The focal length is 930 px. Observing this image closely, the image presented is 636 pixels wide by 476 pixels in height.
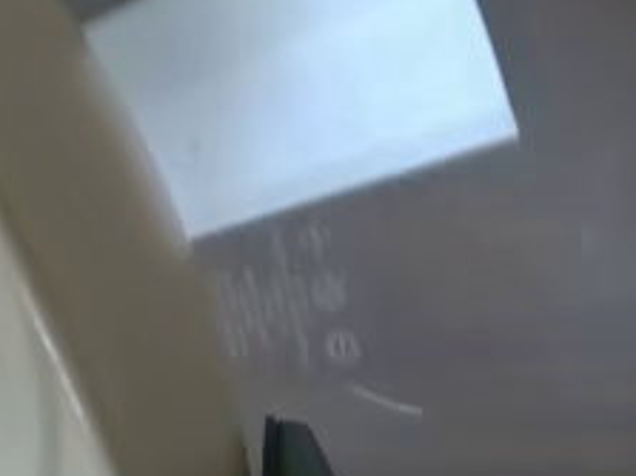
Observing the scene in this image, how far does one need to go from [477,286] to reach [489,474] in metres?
0.047

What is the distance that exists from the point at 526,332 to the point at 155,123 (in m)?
0.118

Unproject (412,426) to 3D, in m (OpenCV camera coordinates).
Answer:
(0.023, 0.047, 0.248)

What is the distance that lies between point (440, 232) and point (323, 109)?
0.144 ft

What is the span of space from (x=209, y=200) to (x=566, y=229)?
98mm

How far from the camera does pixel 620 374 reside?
22.3 cm

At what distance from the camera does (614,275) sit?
0.720 feet

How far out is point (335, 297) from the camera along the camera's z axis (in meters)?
0.252

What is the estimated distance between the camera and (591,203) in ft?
0.718

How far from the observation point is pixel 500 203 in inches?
8.99

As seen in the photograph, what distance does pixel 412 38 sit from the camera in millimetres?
231

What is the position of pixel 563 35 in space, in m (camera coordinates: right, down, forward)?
(0.055, -0.047, 0.215)

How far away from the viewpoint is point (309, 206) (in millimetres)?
251

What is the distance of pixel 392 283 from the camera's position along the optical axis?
9.62 inches

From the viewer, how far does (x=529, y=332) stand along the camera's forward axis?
23.0cm

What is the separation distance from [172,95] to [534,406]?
128 millimetres

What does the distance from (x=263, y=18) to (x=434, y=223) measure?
0.235 feet

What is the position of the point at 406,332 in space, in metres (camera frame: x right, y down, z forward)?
(0.022, 0.023, 0.245)
